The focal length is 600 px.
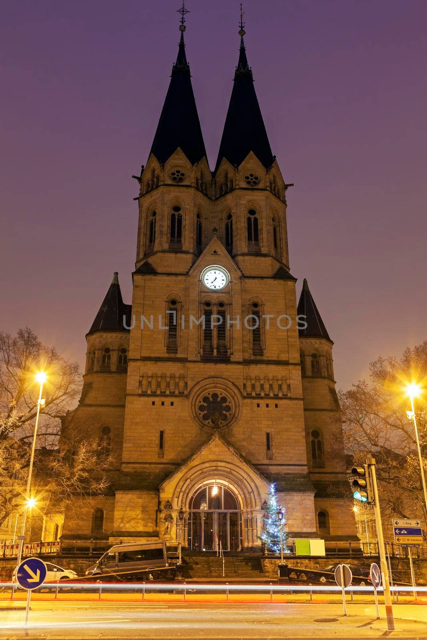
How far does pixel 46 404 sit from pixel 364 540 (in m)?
50.4

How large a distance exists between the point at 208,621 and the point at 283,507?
22905mm

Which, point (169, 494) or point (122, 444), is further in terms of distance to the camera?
point (122, 444)

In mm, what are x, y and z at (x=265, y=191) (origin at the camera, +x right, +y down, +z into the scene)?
(4330, -10675, 49812)

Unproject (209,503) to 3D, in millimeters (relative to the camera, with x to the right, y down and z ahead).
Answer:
(-262, 12021, 39125)

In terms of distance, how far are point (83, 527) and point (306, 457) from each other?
16.4 metres

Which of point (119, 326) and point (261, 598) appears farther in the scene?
point (119, 326)

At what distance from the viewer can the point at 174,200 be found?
48.9 meters

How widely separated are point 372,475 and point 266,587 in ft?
35.6

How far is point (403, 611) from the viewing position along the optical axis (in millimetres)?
20188

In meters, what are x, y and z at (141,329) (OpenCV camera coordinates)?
(-5.29, 0.72, 43.75)

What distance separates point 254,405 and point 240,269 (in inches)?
436

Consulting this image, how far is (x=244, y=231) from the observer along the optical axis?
159 ft

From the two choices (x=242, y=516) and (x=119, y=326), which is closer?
(x=242, y=516)

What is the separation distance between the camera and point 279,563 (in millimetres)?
32188

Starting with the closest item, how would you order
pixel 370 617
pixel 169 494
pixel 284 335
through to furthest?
pixel 370 617
pixel 169 494
pixel 284 335

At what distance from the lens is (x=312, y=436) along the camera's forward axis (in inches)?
1836

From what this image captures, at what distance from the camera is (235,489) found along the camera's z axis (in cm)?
3909

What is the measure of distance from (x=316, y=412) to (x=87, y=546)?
64.5 ft

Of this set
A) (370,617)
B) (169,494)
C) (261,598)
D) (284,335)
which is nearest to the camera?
(370,617)

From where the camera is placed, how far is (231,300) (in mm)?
45500

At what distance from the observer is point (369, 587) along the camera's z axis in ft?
90.4

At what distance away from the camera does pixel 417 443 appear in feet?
88.7
